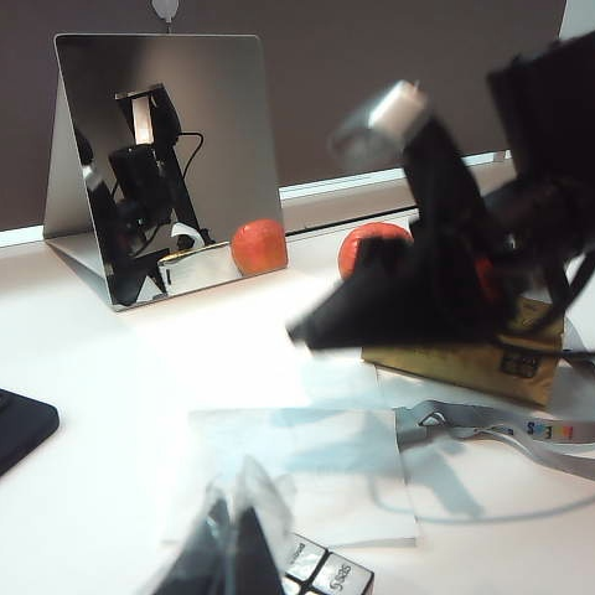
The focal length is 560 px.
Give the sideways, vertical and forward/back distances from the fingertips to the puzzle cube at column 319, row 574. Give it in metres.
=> 0.021 m to the right; 0.110 m down; 0.068 m forward
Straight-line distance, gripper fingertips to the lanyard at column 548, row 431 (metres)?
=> 0.314 m
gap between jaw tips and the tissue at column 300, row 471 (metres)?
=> 0.241 m
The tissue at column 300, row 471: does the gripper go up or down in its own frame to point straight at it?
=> down
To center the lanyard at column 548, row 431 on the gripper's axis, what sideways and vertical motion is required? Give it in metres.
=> 0.171 m to the right; 0.165 m down
